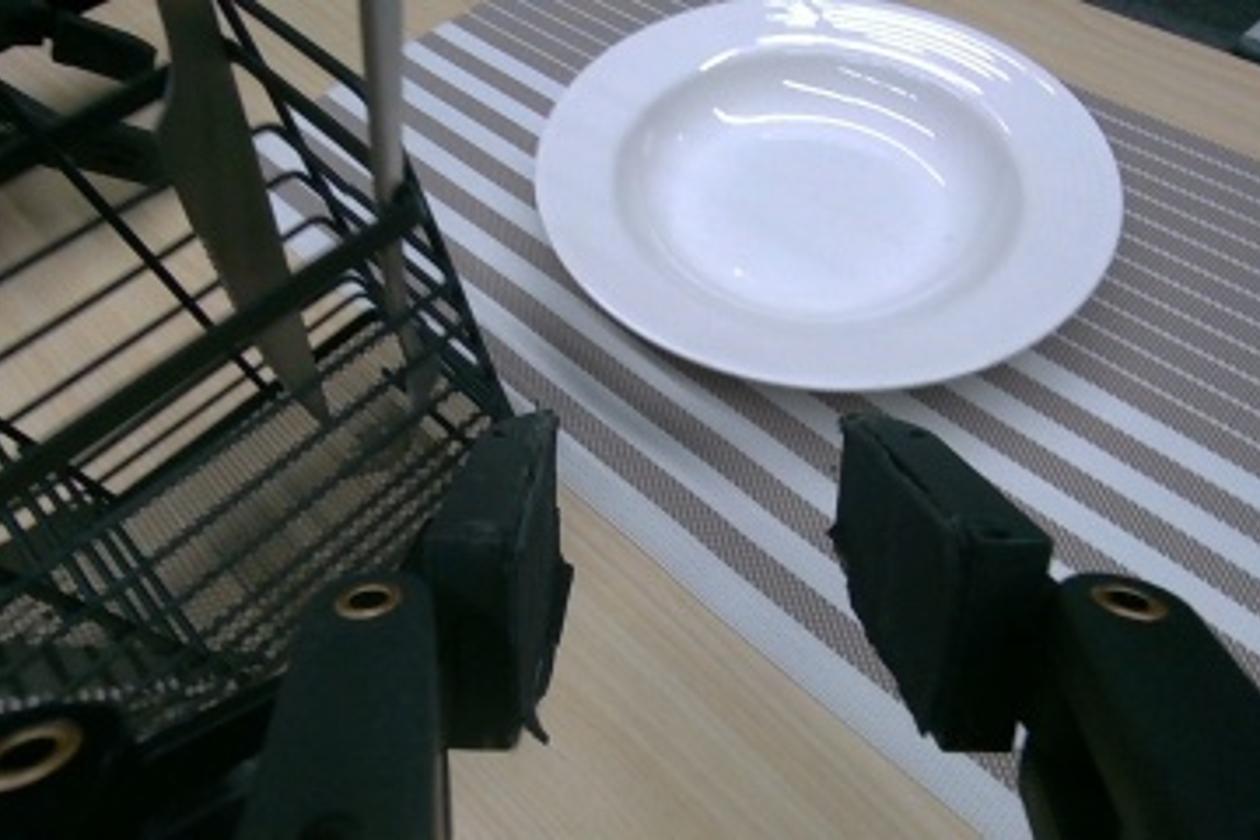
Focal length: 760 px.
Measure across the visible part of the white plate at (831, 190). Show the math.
Actual size ≈ 20.5 cm
Edge pixels: (537, 196), (1121, 196)
Apparent size = 1121 - 537 = 584 px
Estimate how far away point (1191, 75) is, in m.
0.352
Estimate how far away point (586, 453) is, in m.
0.262
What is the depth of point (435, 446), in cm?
26.0
